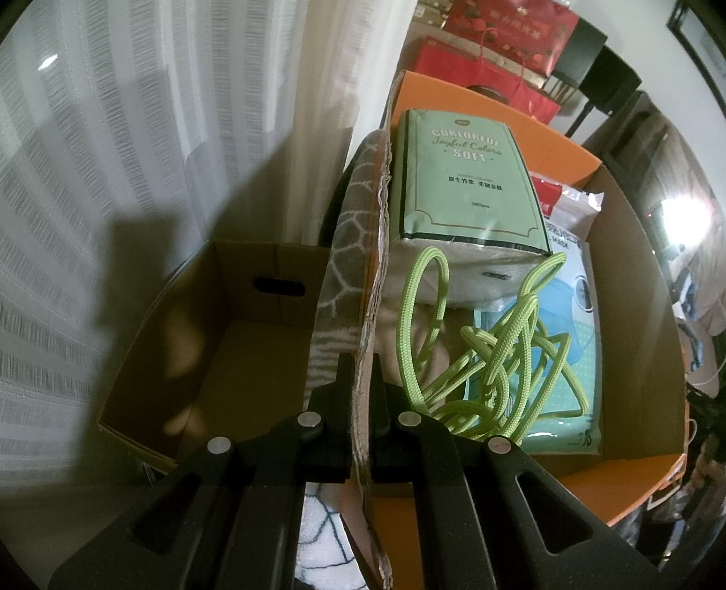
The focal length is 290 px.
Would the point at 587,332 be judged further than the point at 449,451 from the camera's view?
Yes

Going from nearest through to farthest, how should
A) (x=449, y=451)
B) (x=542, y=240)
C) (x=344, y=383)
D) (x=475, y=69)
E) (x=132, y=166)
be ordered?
1. (x=449, y=451)
2. (x=344, y=383)
3. (x=542, y=240)
4. (x=132, y=166)
5. (x=475, y=69)

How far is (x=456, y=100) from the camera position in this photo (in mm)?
196

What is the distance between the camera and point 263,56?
0.178m

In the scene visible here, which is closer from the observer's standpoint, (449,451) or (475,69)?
(449,451)

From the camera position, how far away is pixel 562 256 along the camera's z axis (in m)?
0.121

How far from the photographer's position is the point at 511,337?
103mm

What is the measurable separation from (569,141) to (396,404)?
29.4cm

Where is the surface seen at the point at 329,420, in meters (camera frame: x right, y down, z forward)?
(-0.010, 0.038, 0.081)

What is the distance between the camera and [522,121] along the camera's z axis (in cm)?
20.0

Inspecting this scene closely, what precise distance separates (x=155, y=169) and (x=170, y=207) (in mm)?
60

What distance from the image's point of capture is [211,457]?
0.062 meters

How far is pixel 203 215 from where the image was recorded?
1.062ft

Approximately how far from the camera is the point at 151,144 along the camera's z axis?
17.5 cm

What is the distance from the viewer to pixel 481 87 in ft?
1.443

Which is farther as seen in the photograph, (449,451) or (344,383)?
(344,383)

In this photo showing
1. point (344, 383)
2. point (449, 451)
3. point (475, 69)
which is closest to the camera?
point (449, 451)

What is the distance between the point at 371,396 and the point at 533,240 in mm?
110

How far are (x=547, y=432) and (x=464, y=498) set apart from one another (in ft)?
0.530

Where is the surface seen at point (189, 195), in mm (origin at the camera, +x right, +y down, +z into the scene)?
(-199, -113, 275)

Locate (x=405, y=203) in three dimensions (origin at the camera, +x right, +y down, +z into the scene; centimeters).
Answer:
(2.1, -4.6, 14.0)

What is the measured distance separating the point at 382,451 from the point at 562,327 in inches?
7.83

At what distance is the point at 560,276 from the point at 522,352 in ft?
0.447
